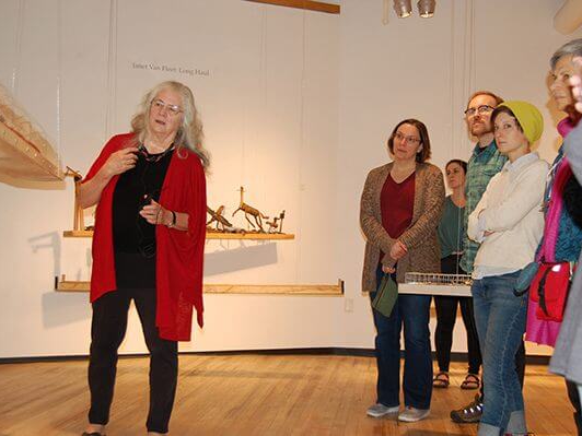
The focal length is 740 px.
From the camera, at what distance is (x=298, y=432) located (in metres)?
3.33

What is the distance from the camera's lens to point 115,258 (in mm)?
2869

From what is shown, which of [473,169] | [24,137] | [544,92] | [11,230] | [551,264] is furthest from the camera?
[544,92]

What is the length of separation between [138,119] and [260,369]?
2817 millimetres

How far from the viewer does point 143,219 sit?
115 inches

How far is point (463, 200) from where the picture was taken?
16.1 ft

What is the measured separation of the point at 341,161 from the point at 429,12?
178 cm

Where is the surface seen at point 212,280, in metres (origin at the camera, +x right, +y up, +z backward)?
(-0.66, -0.52, -6.21)

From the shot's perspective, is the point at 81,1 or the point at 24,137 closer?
the point at 24,137

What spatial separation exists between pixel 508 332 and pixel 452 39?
14.4ft

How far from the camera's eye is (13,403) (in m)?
3.84

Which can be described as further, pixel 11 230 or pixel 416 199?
pixel 11 230

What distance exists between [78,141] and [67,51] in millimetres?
694

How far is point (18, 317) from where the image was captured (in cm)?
542

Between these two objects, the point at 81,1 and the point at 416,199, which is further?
the point at 81,1

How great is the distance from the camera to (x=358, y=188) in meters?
6.52

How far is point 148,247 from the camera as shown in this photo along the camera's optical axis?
2.89 meters

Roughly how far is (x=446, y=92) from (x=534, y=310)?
4528 mm

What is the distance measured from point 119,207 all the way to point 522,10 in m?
4.81

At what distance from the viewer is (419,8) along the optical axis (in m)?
5.21

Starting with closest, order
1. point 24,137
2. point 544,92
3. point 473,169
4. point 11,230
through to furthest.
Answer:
1. point 24,137
2. point 473,169
3. point 11,230
4. point 544,92

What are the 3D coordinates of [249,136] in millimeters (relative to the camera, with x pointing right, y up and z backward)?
(-353, 706, -6354)

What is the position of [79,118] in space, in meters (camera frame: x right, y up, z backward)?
(-1.65, 0.77, -5.75)
